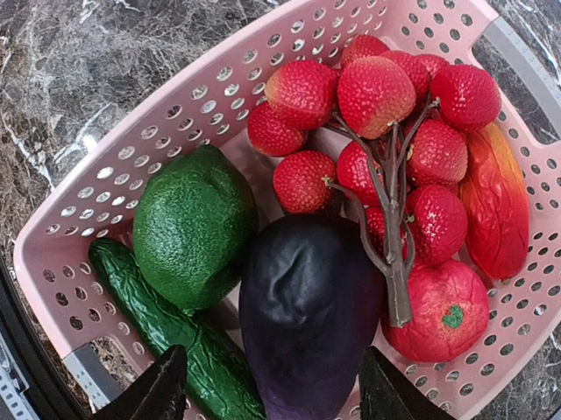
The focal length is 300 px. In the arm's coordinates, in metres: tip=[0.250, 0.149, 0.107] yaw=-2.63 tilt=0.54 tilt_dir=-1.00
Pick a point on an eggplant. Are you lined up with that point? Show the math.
Eggplant: pixel (312, 293)
Going straight down, the gripper lands at: (275, 336)
Gap right in the picture ≈ 0.016 m
Gap up in the picture ≈ 0.020 m
Picture right, in the arm's axes = (cos(yaw), sin(yaw)) = (cos(-2.63), sin(-2.63)) = (-0.872, -0.490)
Picture up, in the arm's axes = (-sin(yaw), cos(yaw)) = (0.490, -0.872)
Move = gap right × picture right + gap up × picture up = 0.016 × (-0.872, -0.490) + 0.020 × (0.490, -0.872) = (-0.004, -0.025) m
Goal = tip + move = (0.250, 0.149) + (-0.004, -0.025) = (0.246, 0.124) m
Distance to move = √((-0.004)² + (-0.025)²) = 0.025 m
Lined up (within 0.02 m)? 0.025 ≥ 0.02, so no
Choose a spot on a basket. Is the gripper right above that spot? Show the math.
Basket: pixel (203, 105)
Going straight down, the gripper lands at: (275, 336)
Gap right in the picture ≈ -0.035 m
Gap up in the picture ≈ 0.108 m
Picture right, in the arm's axes = (cos(yaw), sin(yaw)) = (cos(-2.63), sin(-2.63)) = (-0.872, -0.490)
Picture up, in the arm's axes = (-sin(yaw), cos(yaw)) = (0.490, -0.872)
Move = gap right × picture right + gap up × picture up = -0.035 × (-0.872, -0.490) + 0.108 × (0.490, -0.872) = (0.083, -0.077) m
Goal = tip + move = (0.250, 0.149) + (0.083, -0.077) = (0.333, 0.072) m
Distance to move = √(0.083² + (-0.077)²) = 0.113 m
Lined up (within 0.02 m)? 0.113 ≥ 0.02, so no
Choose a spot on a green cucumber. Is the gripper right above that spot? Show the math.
Green cucumber: pixel (221, 384)
Going straight down, the gripper lands at: (275, 336)
Gap right in the picture ≈ -0.031 m
Gap up in the picture ≈ -0.041 m
Picture right, in the arm's axes = (cos(yaw), sin(yaw)) = (cos(-2.63), sin(-2.63)) = (-0.872, -0.490)
Picture up, in the arm's axes = (-sin(yaw), cos(yaw)) = (0.490, -0.872)
Move = gap right × picture right + gap up × picture up = -0.031 × (-0.872, -0.490) + (-0.041) × (0.490, -0.872) = (0.007, 0.051) m
Goal = tip + move = (0.250, 0.149) + (0.007, 0.051) = (0.257, 0.200) m
Distance to move = √(0.007² + 0.051²) = 0.051 m
Lined up (within 0.02 m)? 0.051 ≥ 0.02, so no
